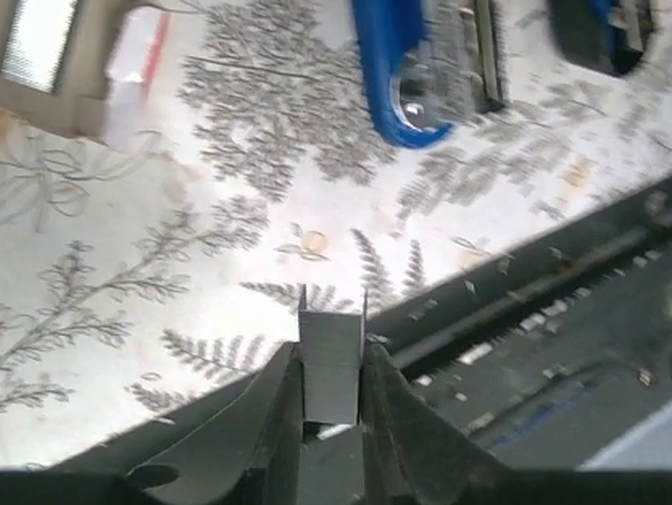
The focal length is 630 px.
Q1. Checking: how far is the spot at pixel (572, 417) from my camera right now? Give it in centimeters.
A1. ~32.7 centimeters

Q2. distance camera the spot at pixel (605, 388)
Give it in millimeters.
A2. ~335 millimeters

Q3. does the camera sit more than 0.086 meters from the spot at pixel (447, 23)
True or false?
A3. true

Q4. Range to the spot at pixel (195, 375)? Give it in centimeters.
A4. ~20.5 centimeters

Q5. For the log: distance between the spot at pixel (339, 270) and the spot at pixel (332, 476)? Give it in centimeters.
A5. ~9.1 centimeters

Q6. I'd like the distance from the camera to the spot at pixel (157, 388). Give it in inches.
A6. ~7.8 inches

